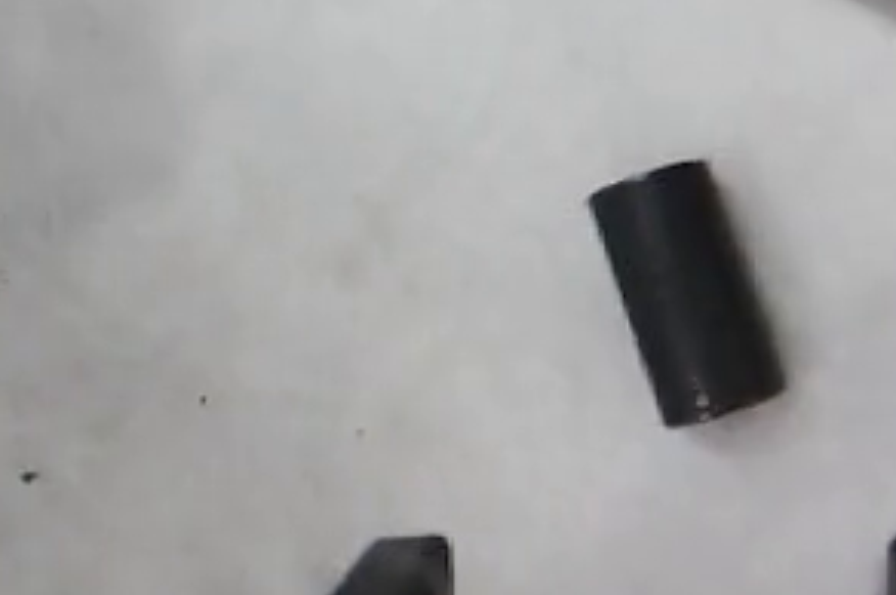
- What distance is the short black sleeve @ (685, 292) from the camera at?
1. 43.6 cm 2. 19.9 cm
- 2
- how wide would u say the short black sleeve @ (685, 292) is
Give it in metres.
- 0.017 m
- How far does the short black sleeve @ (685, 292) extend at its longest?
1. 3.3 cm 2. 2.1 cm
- 1
